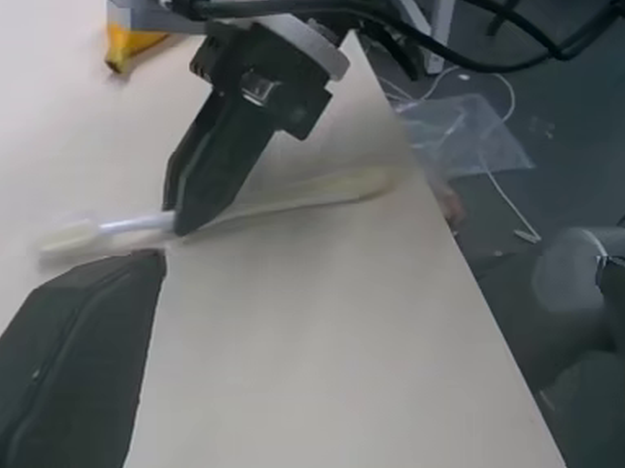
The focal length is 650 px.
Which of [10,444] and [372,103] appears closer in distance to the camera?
[10,444]

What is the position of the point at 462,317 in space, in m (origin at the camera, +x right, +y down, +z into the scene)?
(0.064, 0.036, 0.274)

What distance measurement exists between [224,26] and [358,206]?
10.5cm

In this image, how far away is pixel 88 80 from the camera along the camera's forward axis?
0.392m

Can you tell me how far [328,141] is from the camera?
1.142ft

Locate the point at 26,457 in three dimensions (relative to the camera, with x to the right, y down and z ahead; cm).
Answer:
(-2.7, 2.1, 6.2)

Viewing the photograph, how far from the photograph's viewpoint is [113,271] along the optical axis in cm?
8.5

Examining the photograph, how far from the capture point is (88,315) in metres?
0.074

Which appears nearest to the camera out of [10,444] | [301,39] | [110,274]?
[10,444]

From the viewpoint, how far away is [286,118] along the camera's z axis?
28.4cm

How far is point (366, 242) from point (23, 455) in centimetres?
24.6

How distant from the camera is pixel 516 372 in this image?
0.836ft

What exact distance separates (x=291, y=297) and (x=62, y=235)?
11.2 cm

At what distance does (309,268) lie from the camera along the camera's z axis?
11.49 inches

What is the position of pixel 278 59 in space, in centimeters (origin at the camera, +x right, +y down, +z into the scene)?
(-1.4, -7.4, 27.3)

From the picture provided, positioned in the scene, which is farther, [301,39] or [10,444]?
[301,39]

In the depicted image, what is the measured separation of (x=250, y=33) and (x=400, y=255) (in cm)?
11.8

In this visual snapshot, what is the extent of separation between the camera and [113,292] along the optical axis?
0.080 metres

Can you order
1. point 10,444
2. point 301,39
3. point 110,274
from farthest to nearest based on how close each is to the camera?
1. point 301,39
2. point 110,274
3. point 10,444

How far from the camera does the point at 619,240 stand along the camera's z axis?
0.432m

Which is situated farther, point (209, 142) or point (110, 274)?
point (209, 142)

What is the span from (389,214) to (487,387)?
0.323 feet

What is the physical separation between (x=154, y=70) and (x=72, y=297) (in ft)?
1.134
